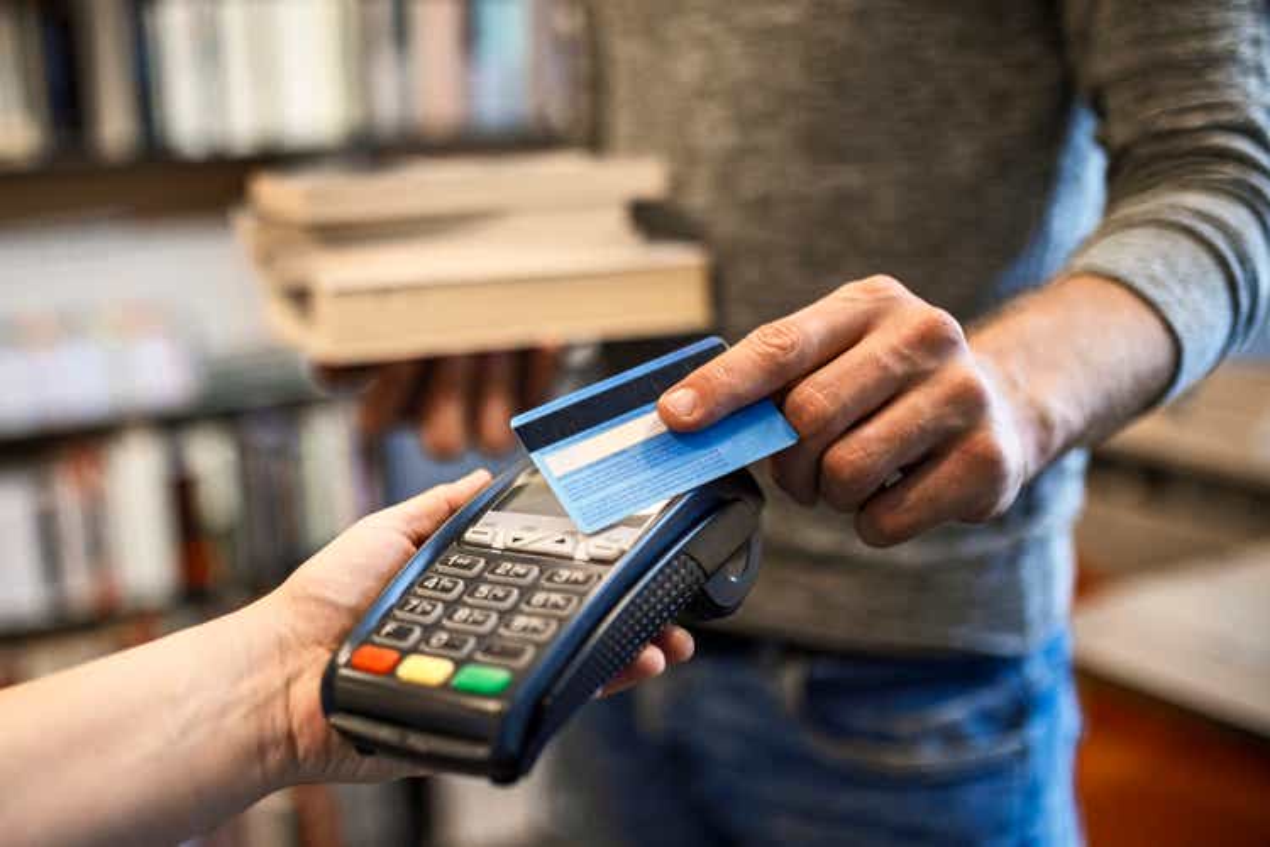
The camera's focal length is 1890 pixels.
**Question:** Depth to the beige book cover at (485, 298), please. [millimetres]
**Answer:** I'd say 806 mm.

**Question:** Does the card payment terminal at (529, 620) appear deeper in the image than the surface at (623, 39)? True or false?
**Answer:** false

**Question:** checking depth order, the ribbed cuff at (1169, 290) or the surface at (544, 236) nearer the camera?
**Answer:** The ribbed cuff at (1169, 290) is nearer the lens.

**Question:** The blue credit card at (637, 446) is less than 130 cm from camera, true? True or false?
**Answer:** true

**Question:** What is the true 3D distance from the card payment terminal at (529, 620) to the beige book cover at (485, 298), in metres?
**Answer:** Around 0.259 m, point to point.

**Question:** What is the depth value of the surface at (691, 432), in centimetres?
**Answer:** Around 60.3 cm.

